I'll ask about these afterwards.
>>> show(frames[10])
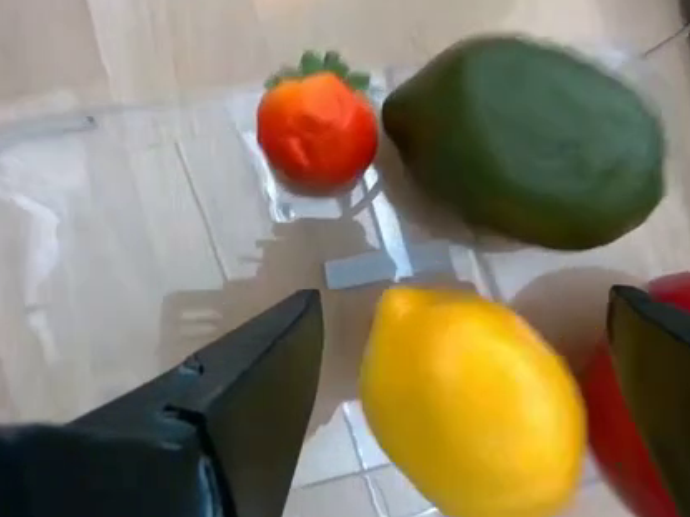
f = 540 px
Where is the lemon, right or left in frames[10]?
right
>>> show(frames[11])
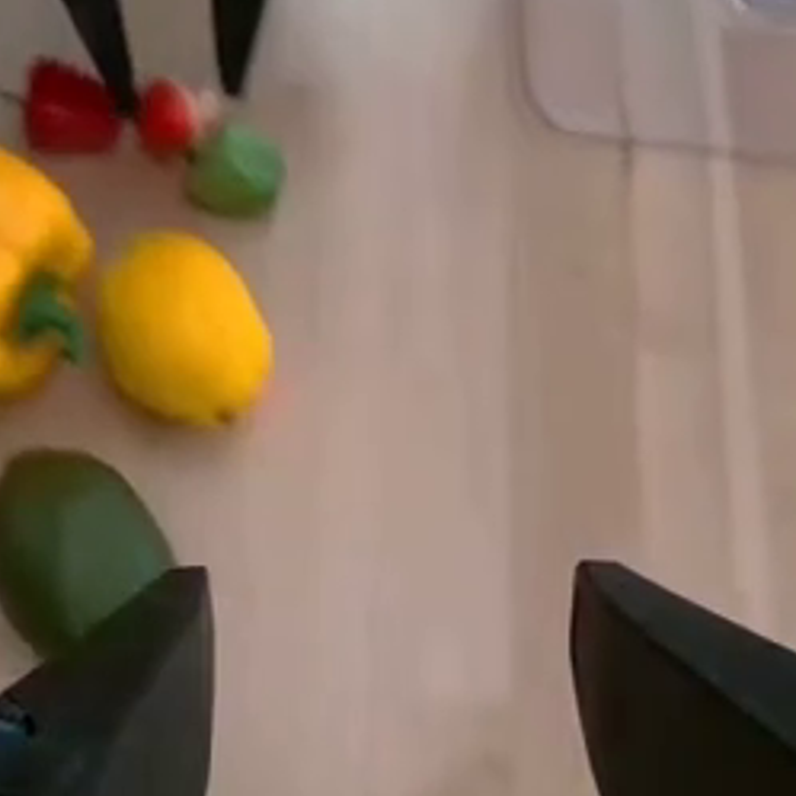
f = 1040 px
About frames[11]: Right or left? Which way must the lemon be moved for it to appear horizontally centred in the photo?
right
